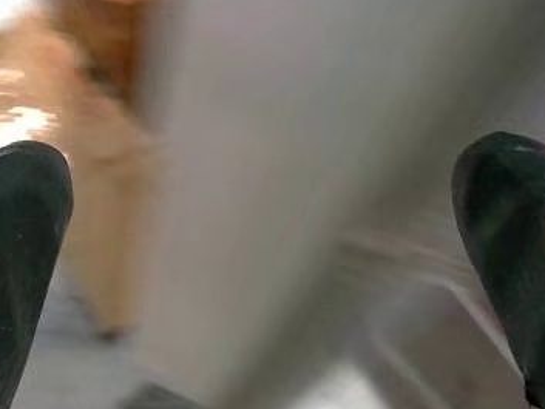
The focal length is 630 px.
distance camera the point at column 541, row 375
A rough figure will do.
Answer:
Roughly 3 inches.
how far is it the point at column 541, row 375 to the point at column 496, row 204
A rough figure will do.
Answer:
Around 1 inch, point to point.
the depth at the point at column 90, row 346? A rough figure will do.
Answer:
The point at column 90, row 346 sits about 32 inches away.
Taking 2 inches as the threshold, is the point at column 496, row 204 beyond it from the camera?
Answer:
yes
